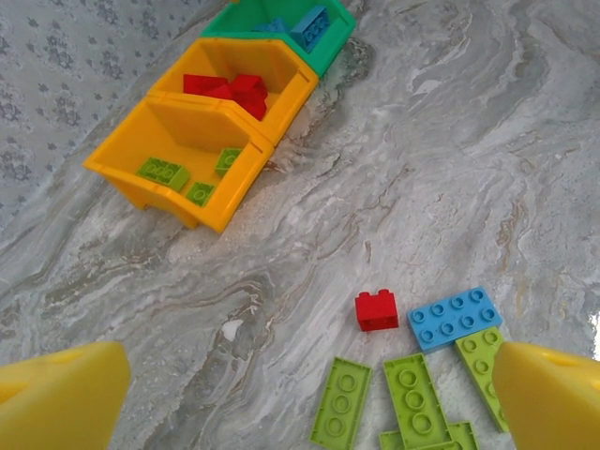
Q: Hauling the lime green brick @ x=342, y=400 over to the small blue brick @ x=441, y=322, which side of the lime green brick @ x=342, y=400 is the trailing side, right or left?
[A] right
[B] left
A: B
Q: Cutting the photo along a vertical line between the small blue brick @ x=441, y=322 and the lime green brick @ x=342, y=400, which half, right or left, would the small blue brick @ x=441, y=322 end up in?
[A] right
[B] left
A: A
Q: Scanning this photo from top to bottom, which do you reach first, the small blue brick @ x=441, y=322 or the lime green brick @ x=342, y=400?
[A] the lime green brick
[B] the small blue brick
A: B
